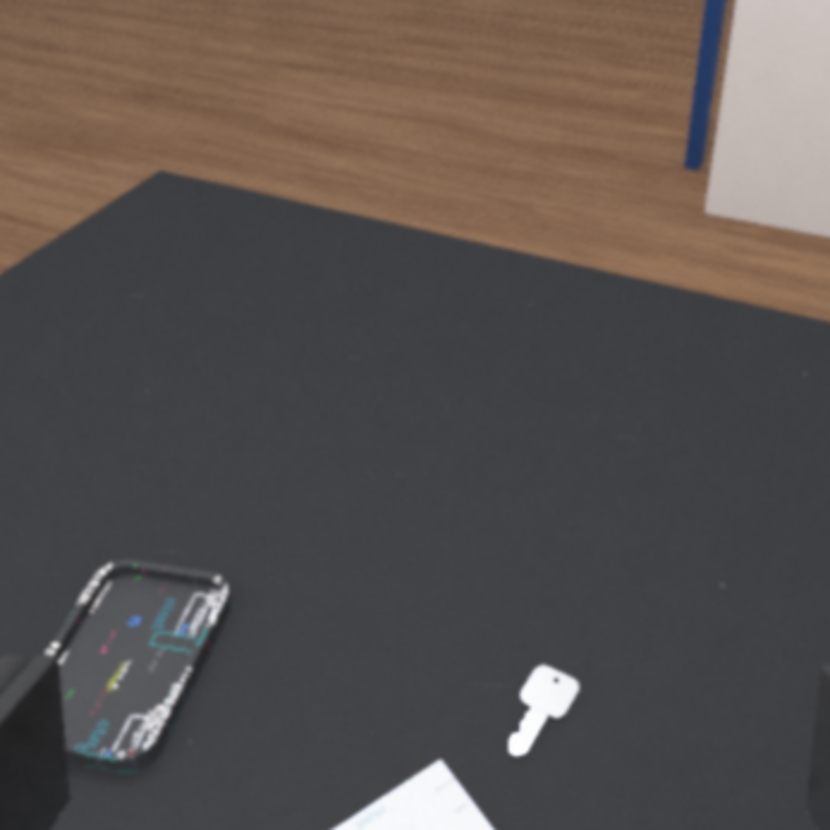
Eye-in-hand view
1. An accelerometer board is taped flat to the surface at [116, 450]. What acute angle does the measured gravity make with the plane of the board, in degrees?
90
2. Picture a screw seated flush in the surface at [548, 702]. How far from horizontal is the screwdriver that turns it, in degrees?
88
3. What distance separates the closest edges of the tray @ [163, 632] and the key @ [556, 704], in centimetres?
15.9
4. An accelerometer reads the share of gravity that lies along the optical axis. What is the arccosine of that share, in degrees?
49
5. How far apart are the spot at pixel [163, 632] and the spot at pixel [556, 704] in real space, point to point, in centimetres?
20.4
